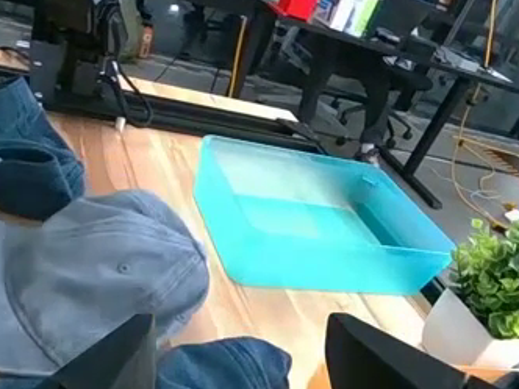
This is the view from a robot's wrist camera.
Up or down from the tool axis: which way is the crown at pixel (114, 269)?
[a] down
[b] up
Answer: a
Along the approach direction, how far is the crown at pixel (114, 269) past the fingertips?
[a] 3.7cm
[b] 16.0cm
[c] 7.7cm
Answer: b
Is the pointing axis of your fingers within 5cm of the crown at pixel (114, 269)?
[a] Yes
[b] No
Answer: b
